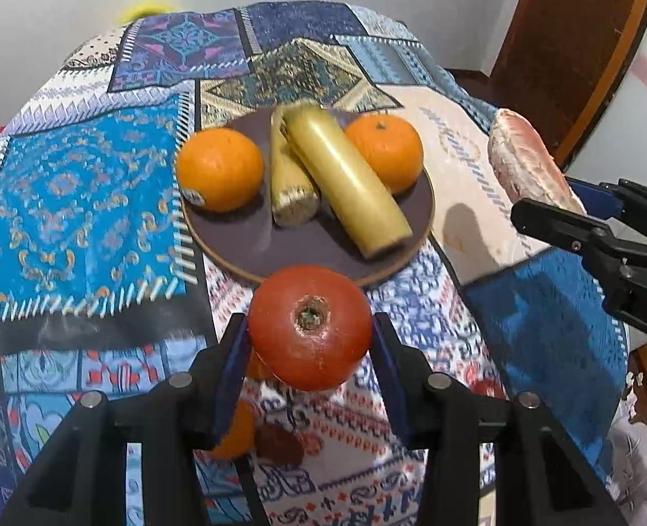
Prompt: depth of the dark plate seen at 261,248
Response: 0.207 m

Prompt: What's the camera depth reading for the patchwork tablecloth seen at 71,204?
Response: 0.195 m

Prompt: Check whether the distance from the camera to the surface at 553,424 is below 0.1 m.
Response: yes

Prompt: between the dark red fruit seen at 279,443 and the red tomato seen at 311,326 which is further from camera
Response: the dark red fruit

Prompt: Estimate how far from the lens the surface at 311,446 is.
Response: 0.149 m

Prompt: Which is further into the scene, the surface at 416,378 or the surface at 399,323?
Response: the surface at 399,323

Prompt: What is the distance between the camera and the surface at 418,276?
Response: 0.211 m

Prompt: Which is nearest the camera out of the surface at 212,365 and the surface at 307,6?
Response: the surface at 212,365

